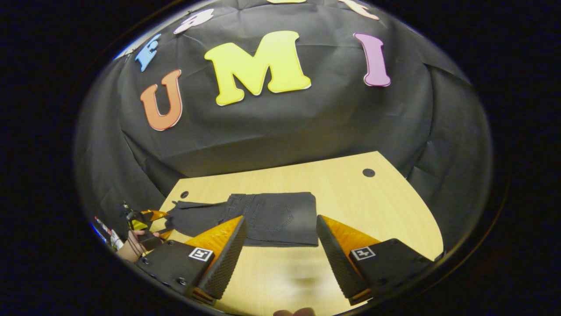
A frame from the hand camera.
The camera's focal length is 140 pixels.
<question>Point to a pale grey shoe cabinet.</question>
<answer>There isn't a pale grey shoe cabinet in this view.</answer>
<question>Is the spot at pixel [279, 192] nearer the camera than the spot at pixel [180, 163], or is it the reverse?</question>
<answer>the spot at pixel [279, 192]</answer>
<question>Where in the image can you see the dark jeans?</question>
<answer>[271, 217]</answer>
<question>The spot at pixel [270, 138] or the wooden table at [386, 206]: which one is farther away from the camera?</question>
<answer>the spot at pixel [270, 138]</answer>
